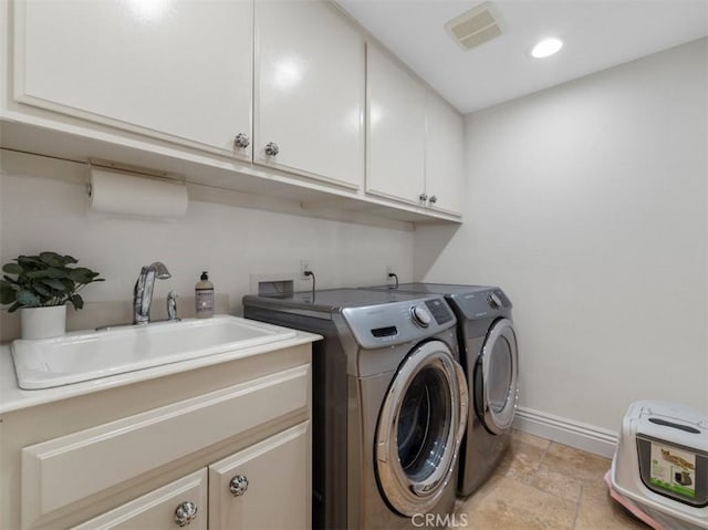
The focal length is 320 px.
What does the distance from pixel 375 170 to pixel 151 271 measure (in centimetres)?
110

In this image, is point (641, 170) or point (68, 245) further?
point (641, 170)

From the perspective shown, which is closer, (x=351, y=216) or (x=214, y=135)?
(x=214, y=135)

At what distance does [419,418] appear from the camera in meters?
1.42

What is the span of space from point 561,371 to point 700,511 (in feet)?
2.79

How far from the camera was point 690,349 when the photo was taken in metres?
1.68

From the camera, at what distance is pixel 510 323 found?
1857 millimetres

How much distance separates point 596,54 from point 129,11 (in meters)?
2.22

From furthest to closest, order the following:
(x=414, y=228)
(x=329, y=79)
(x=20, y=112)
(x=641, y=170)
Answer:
(x=414, y=228) > (x=641, y=170) > (x=329, y=79) > (x=20, y=112)

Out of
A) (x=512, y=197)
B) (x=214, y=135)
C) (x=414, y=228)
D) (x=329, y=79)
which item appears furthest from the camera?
(x=414, y=228)

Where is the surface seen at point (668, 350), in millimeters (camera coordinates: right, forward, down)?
(1728, 1743, 468)

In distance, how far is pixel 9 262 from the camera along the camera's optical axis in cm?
98

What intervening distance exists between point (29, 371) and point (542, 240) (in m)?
2.48

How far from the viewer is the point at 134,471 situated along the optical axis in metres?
0.70

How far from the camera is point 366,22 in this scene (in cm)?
152

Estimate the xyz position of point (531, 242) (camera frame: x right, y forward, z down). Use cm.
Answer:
(122, 218, -15)

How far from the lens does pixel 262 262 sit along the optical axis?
163cm

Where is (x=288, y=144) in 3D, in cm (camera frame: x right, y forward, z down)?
(-26, 124, -47)

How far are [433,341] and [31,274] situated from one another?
132cm

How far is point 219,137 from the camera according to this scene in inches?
41.4

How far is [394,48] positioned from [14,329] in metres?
2.00

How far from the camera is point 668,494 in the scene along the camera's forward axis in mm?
1363

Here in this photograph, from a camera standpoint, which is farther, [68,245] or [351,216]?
[351,216]
